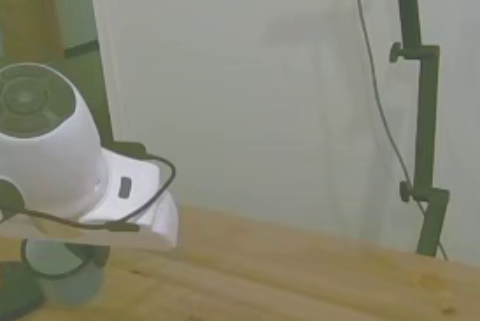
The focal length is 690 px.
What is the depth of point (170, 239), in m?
0.662
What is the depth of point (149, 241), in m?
0.680
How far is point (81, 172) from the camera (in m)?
0.555
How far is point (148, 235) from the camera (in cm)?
67.0
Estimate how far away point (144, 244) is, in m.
0.689
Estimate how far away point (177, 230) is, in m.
0.683
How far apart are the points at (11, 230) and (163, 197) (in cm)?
16.6
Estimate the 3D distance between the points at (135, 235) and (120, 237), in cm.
1.8
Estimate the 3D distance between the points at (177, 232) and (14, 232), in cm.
16.7
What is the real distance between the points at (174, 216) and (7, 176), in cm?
19.7
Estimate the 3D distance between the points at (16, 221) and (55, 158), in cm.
19.3
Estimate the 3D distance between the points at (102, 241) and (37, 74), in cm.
23.6
